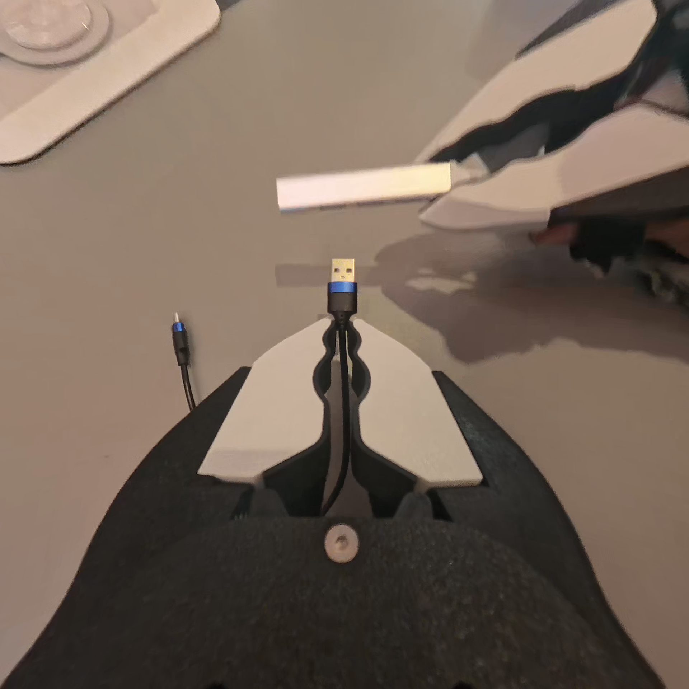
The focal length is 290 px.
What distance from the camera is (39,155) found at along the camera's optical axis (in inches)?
8.17

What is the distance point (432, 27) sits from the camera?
264 millimetres

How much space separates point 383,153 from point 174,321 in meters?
0.198

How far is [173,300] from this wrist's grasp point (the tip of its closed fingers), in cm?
12.1

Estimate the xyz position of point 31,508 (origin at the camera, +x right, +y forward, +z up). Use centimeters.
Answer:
(-16.9, 15.6, -8.9)

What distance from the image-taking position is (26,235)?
0.192 meters

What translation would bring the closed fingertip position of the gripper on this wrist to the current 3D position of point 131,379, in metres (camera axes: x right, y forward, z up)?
(-0.129, 0.032, -0.031)

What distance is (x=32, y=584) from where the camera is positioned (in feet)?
0.486

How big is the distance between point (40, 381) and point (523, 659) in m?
0.245

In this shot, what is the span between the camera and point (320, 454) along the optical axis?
7.0 centimetres

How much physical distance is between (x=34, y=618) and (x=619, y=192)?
12.53 inches

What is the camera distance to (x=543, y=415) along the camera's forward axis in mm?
185

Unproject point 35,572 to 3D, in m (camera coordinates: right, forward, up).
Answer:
(-0.160, 0.149, -0.118)

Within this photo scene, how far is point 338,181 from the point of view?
0.449 ft

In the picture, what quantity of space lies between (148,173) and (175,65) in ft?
0.350

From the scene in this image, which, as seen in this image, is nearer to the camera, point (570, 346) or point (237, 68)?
point (570, 346)

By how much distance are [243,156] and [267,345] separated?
0.149 m

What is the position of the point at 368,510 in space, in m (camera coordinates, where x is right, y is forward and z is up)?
(0.014, 0.166, -0.095)

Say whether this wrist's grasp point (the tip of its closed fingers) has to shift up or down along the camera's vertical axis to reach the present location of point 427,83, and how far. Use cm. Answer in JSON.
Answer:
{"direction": "up", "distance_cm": 21.4}

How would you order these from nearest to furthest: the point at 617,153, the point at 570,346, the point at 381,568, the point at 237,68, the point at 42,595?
the point at 381,568
the point at 617,153
the point at 42,595
the point at 570,346
the point at 237,68

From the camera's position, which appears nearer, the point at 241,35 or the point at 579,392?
the point at 579,392

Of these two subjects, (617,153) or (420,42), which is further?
(420,42)

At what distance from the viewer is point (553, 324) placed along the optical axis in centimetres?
20.1

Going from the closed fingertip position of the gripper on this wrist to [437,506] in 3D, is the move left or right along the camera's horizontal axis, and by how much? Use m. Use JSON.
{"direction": "right", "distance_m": 0.020}

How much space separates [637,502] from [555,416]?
66 millimetres

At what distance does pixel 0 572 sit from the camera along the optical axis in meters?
0.148

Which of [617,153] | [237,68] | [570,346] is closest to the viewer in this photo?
[617,153]
